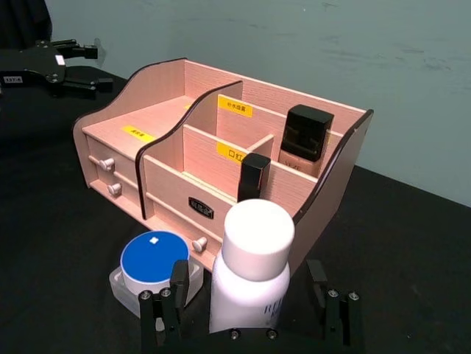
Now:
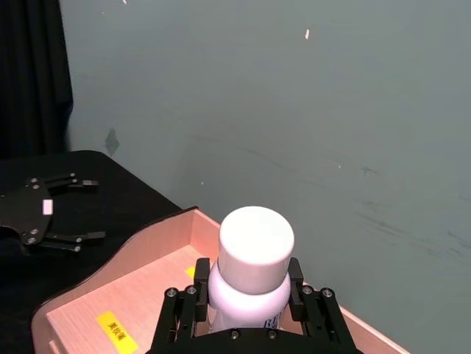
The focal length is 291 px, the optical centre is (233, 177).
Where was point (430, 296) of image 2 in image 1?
[383, 106]
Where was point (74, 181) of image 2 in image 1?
[76, 44]
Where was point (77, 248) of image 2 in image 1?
[93, 88]
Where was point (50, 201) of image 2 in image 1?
[61, 56]
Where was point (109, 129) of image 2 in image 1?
[94, 38]
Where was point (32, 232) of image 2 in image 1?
[53, 75]
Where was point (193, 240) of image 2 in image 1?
[187, 89]
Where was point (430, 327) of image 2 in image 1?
[385, 133]
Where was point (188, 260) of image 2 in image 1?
[186, 102]
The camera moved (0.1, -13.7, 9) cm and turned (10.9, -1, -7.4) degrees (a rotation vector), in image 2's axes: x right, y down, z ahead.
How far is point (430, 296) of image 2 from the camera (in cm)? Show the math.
Match in image 1: (383, 106)
Lens distortion: small
Without the rotation = (383, 106) rotated by (-10.9, 1, 7.4) degrees = (390, 182)
Parallax in y = 182 - 296 = -114 px
Pixels from centre = 182 - 177 = 5 px
Depth = (focal length * move down - pixels from centre * move ahead) / parallax = (291 * (-13.7) - 5 * 9) / (-114) = (-3986.7 - 45) / (-114) = -4031.7 / (-114) = 35.4 cm
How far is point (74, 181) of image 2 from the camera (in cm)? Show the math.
Match in image 1: (76, 44)
Lens distortion: small
Without the rotation = (76, 44) rotated by (-10.9, 1, 7.4) degrees = (107, 90)
Parallax in y = 90 - 181 = -91 px
Pixels from centre = 90 - 177 = -87 px
Depth = (focal length * move down - pixels from centre * move ahead) / parallax = (291 * (-13.7) - (-87) * 9) / (-91) = (-3986.7 - (-783)) / (-91) = -3203.7 / (-91) = 35.2 cm
